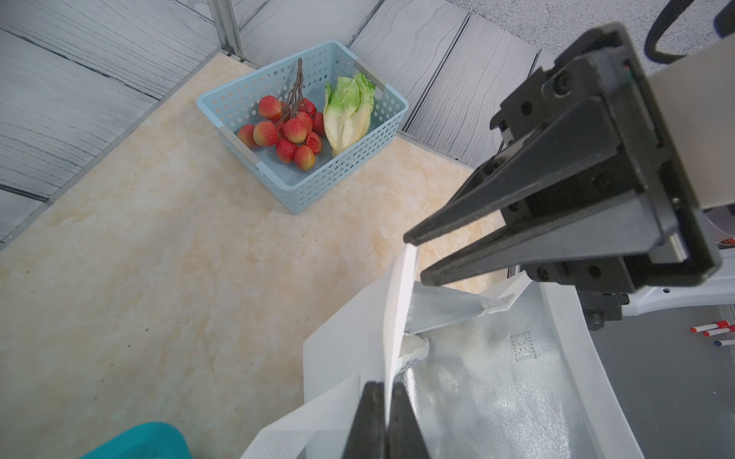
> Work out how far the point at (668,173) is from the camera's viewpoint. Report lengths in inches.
3.8 inches.
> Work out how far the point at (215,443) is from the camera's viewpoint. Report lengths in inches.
11.7 inches.
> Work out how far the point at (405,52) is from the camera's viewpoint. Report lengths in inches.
19.5 inches.
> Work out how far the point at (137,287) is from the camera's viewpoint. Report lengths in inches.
13.4 inches.
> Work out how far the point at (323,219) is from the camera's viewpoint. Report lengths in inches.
17.2 inches.
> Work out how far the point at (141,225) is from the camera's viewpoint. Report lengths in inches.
14.6 inches.
